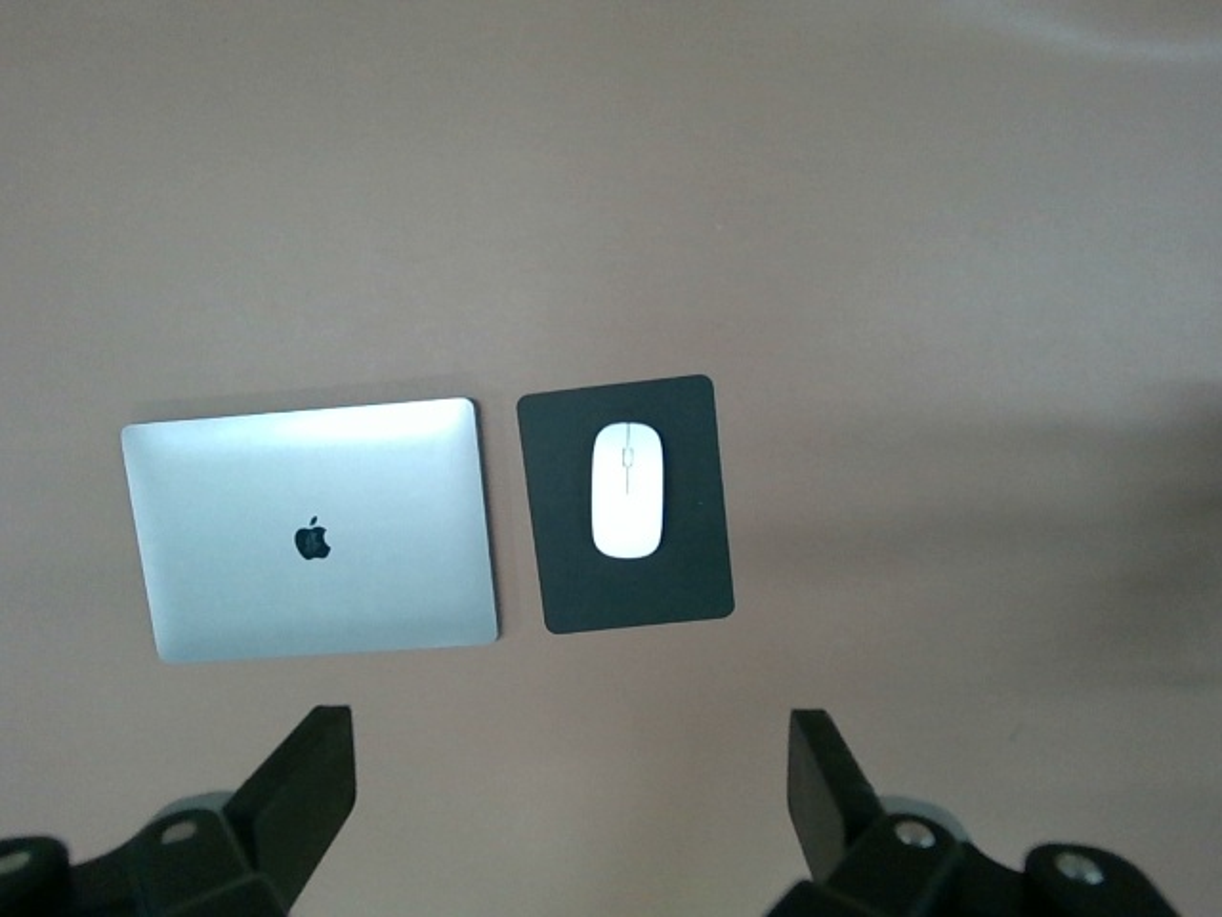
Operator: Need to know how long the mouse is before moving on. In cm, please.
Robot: 11.3cm
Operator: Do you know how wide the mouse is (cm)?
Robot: 5.8cm
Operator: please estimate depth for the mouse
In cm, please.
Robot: 61.1cm
